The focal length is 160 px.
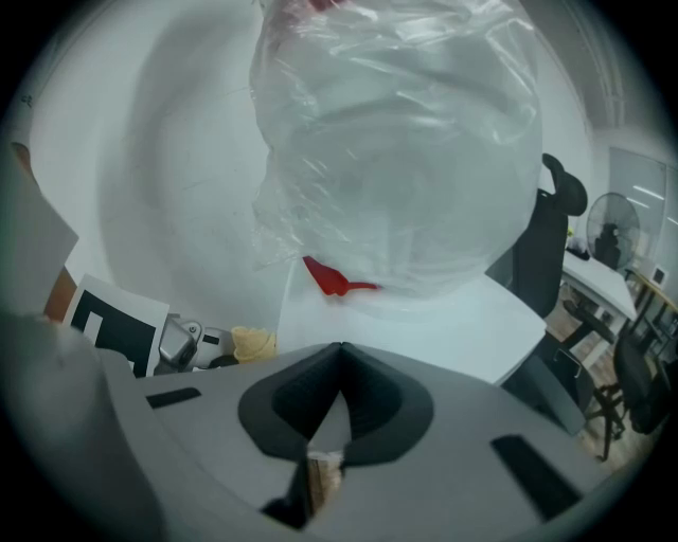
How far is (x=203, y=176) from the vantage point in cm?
20.8

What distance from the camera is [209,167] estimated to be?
0.20 metres

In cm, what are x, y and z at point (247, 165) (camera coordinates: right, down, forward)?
(-15.6, -17.4, 21.9)

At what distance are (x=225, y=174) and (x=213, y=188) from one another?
0.03 metres

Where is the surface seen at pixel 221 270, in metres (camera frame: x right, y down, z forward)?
(-0.239, 0.003, 0.280)

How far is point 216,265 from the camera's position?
0.901ft

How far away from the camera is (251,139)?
20.2 cm

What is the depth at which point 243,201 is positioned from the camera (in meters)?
0.24

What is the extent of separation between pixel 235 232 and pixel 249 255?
5.1 centimetres

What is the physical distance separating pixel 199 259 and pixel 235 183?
170 mm

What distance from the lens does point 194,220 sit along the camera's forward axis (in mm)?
234

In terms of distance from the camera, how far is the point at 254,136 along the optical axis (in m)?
0.20

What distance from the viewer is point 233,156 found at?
0.21 metres
